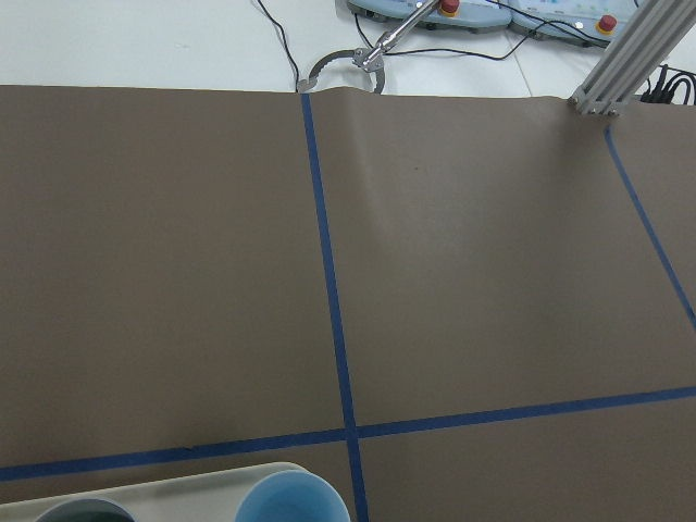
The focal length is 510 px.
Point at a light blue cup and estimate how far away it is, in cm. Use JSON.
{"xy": [294, 495], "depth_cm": 36.8}
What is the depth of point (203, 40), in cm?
77.3
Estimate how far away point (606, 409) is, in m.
0.487
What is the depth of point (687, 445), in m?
0.484
